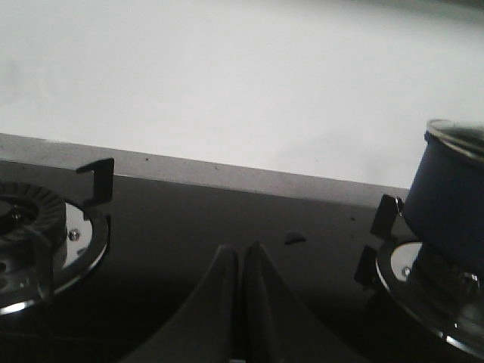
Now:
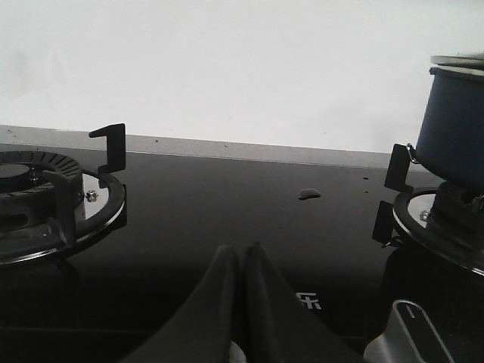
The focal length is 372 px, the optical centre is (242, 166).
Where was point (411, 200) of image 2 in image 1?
[395, 250]
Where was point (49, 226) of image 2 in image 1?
[27, 277]
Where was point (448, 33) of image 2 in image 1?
[447, 73]
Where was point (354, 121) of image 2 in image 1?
[346, 152]
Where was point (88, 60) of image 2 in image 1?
[81, 74]
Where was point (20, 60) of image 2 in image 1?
[12, 68]
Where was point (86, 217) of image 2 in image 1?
[67, 261]
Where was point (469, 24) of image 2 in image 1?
[469, 65]
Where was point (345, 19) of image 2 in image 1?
[346, 52]
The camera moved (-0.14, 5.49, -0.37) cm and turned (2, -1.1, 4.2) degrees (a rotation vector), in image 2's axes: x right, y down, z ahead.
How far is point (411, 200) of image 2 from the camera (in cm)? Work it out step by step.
In image 1: (395, 250)
Lens distortion: small
Without the rotation = (395, 250) rotated by (-2, 1.1, -4.2) degrees = (411, 253)
Shift in y = 253 - 200 = 53 px
Pixels from centre = 253 - 166 = 87 px
Depth = (focal length × move down - pixels from centre × move ahead) / shift = (372 × 5.49 - 87 × (-0.37)) / 53 = (2042.28 - (-32.19)) / 53 = 2074.47 / 53 = 39.1 cm
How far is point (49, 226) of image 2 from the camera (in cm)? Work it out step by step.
In image 1: (27, 277)
Lens distortion: small
Without the rotation = (27, 277) rotated by (-2, 1.1, -4.2) degrees = (43, 305)
Shift in y = 305 - 226 = 79 px
Pixels from centre = 305 - 166 = 139 px
Depth = (focal length × move down - pixels from centre × move ahead) / shift = (372 × 5.49 - 139 × (-0.37)) / 79 = (2042.28 - (-51.43)) / 79 = 2093.71 / 79 = 26.5 cm
